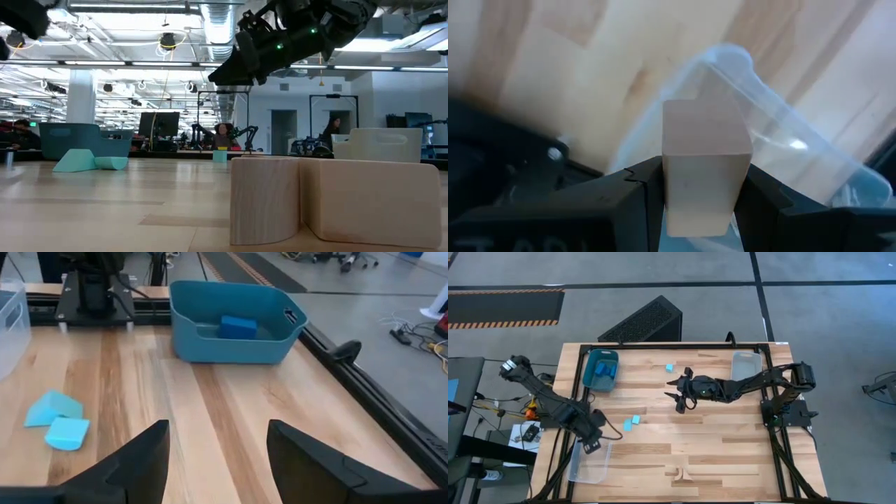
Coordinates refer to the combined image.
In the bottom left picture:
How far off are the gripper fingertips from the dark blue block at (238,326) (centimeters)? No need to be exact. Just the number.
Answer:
40
